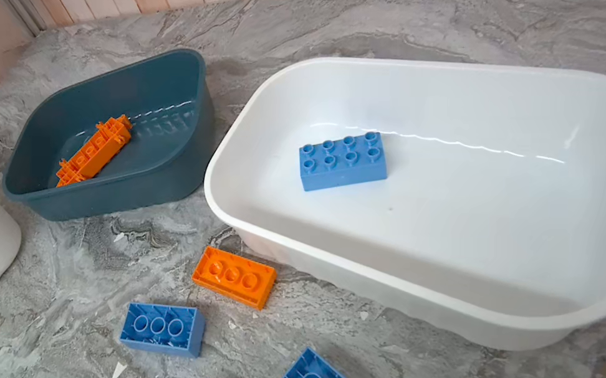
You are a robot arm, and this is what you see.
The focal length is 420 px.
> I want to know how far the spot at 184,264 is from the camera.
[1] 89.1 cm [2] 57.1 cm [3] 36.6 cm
[3] 36.6 cm
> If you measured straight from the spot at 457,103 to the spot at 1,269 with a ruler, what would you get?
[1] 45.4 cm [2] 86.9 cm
[1] 45.4 cm
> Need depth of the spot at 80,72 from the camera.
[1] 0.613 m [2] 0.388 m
[1] 0.613 m
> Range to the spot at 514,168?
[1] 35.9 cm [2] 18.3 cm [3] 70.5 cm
[1] 35.9 cm
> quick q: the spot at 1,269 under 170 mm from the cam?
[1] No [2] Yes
[1] No
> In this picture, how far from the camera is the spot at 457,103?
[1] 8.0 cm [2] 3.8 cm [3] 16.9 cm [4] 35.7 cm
[4] 35.7 cm
